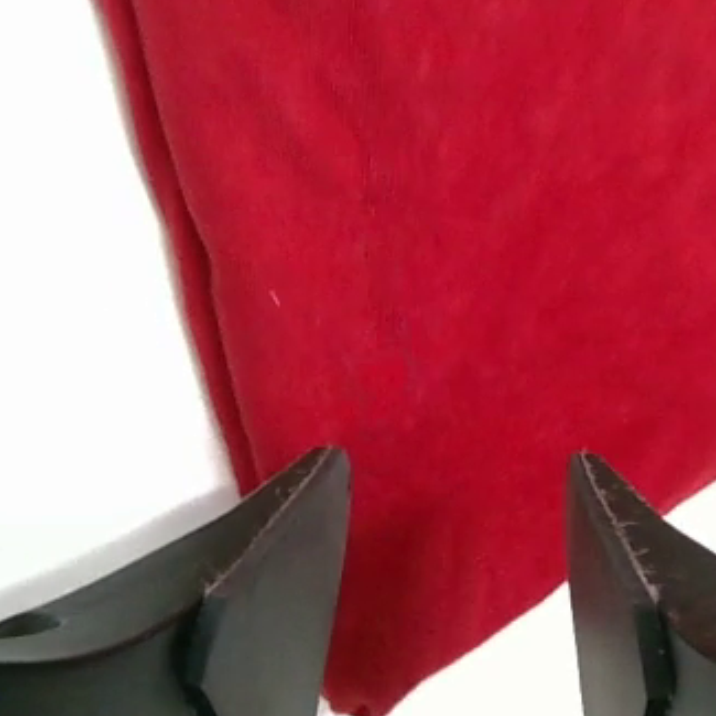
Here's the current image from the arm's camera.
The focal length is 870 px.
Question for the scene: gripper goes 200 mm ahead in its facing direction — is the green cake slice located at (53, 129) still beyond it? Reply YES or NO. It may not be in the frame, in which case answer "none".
none

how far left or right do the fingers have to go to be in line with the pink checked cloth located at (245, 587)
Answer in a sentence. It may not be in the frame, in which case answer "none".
none

